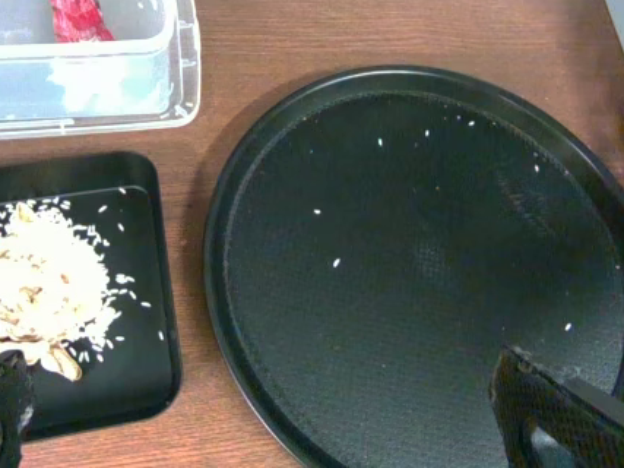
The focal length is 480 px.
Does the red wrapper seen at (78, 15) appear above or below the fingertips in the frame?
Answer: Above
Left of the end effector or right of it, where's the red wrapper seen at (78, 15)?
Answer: left
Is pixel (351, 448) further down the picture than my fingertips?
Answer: Yes
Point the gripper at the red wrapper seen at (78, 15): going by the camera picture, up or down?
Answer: up
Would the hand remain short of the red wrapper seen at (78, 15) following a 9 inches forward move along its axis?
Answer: Yes
